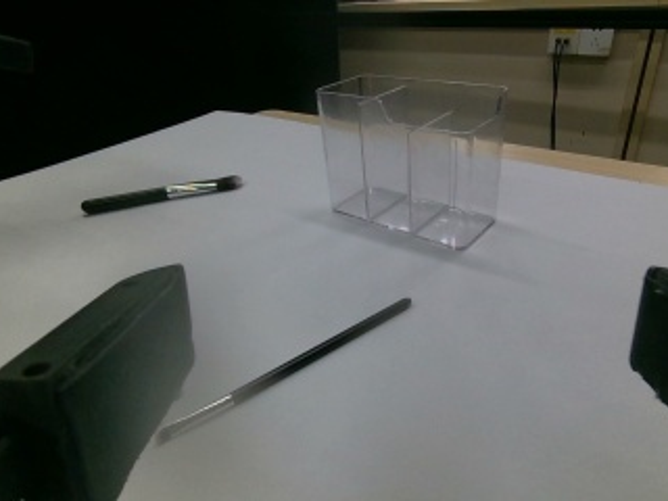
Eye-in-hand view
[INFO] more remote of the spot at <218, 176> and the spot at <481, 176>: the spot at <218, 176>
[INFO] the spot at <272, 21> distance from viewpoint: 118.2 cm
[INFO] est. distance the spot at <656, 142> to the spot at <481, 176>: 132.4 cm
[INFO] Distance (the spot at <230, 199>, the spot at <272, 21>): 92.8 cm
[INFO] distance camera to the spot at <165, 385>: 8.0 cm
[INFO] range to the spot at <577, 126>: 137.7 cm
